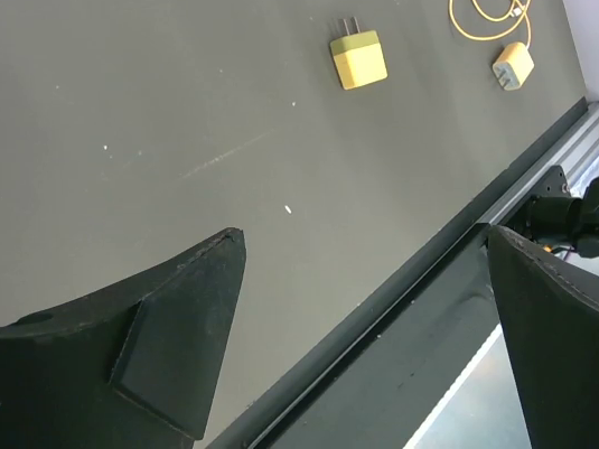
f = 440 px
If the image were rotated 90 degrees counterclockwise, would the yellow adapter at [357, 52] be below or above the plug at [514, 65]?
=> below
Should the camera pan left to bring the plug to the centre of the shot?
=> no
